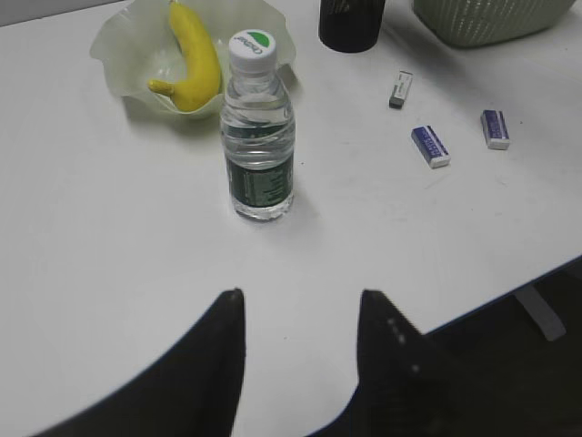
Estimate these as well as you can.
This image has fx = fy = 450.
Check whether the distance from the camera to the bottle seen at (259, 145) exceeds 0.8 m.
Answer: no
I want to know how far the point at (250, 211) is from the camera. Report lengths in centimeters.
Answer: About 39.0 cm from the camera.
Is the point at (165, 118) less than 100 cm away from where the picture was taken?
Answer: yes
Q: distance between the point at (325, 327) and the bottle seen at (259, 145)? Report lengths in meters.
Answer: Just about 0.151 m.
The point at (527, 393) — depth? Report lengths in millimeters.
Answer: 1068 mm or so.
